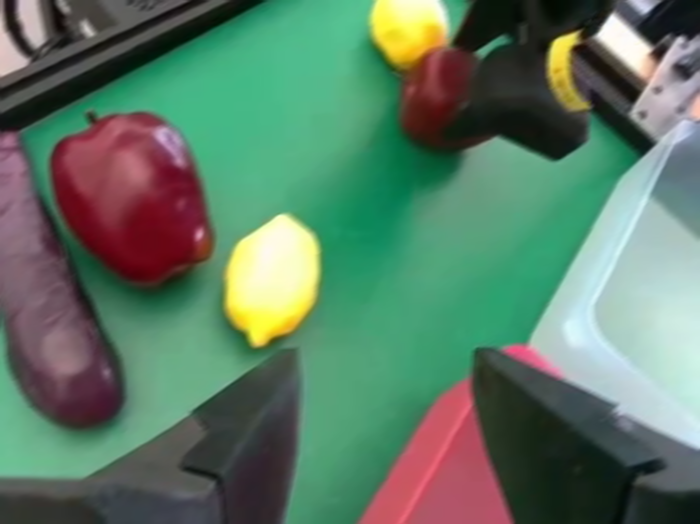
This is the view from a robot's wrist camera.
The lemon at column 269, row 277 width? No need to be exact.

The estimated width of the lemon at column 269, row 277 is 6 centimeters.

